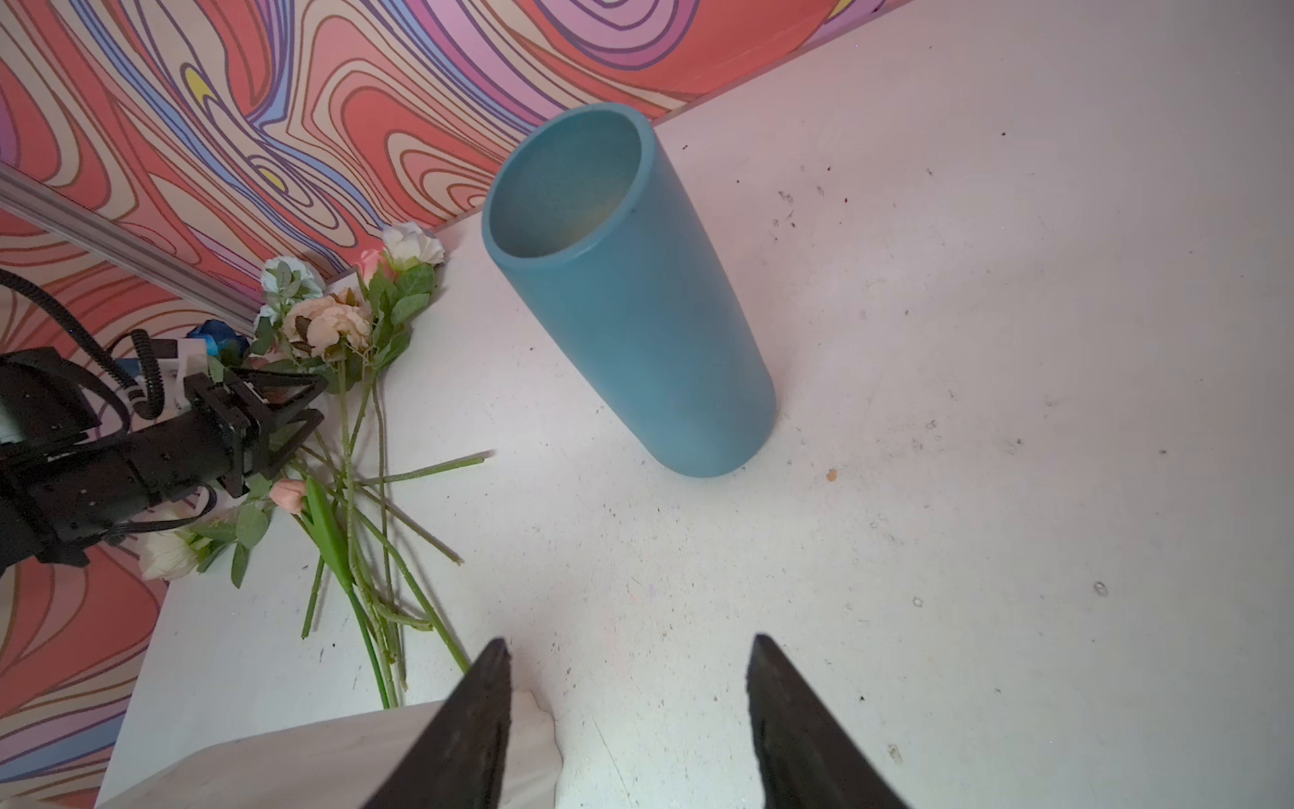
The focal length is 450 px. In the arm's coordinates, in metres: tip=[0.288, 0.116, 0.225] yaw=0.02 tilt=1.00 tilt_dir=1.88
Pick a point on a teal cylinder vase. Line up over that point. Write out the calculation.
Teal cylinder vase: pixel (631, 301)
Where the gripper would land: (775, 658)
Offset right in the image: about -0.010 m
Offset up in the image: about 0.110 m
Image right, in the arm's axes = (cos(yaw), sin(yaw)) = (cos(0.02), sin(0.02)) = (1.000, 0.020)
Image up, in the arm's axes = (-sin(yaw), cos(yaw)) = (-0.020, 1.000)
Move = offset right * image right + offset up * image up = -0.010 * (1.000, 0.020) + 0.110 * (-0.020, 1.000) = (-0.012, 0.110) m
New position = tip + move = (0.288, 0.116) + (-0.012, 0.110) = (0.276, 0.226) m
Length of the move = sqrt((-0.012)^2 + 0.110^2) = 0.111 m
Lined up already (within 0.02 m)? 0.111 >= 0.02, so no
